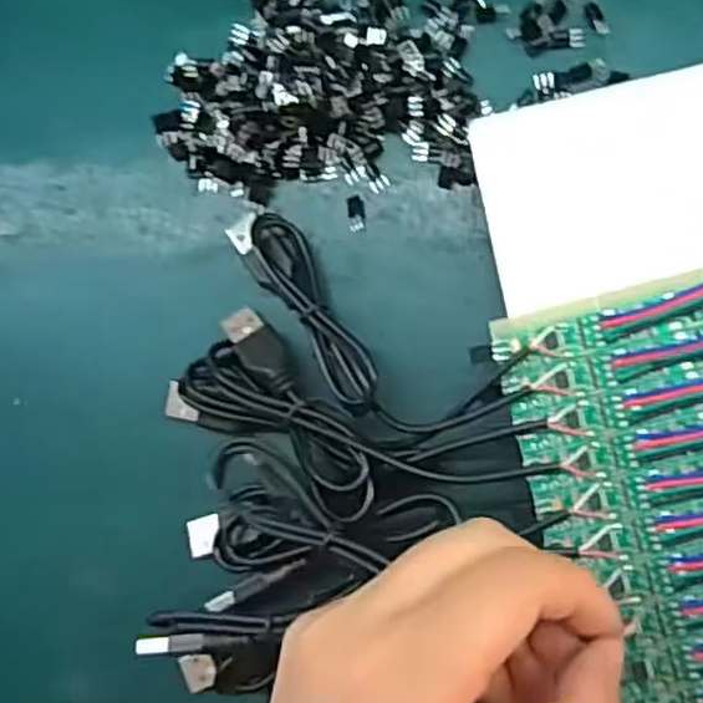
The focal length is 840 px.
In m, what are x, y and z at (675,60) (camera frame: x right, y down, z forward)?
(0.113, -0.102, 0.274)

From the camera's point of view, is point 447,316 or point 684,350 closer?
point 684,350

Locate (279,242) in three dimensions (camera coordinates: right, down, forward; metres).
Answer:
(-0.024, -0.039, 0.295)

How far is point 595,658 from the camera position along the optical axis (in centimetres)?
20.2

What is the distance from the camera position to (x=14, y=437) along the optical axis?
316 millimetres

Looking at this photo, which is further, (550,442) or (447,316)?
(447,316)

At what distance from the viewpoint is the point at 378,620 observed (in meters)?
0.185

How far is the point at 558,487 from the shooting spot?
0.242 m

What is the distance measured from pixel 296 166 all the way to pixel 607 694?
0.193 m

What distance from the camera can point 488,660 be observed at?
0.179 metres

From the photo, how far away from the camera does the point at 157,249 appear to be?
0.309 metres

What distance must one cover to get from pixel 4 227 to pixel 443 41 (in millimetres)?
173

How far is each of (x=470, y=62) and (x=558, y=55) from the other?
31 mm

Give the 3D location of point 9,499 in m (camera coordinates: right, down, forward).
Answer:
(-0.117, 0.051, 0.316)

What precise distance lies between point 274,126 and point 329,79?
0.99 inches

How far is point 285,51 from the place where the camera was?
29.6 cm

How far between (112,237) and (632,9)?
203 mm

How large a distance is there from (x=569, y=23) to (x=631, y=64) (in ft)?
0.088

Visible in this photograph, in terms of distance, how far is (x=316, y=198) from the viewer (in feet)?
0.983

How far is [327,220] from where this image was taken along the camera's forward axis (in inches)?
11.70
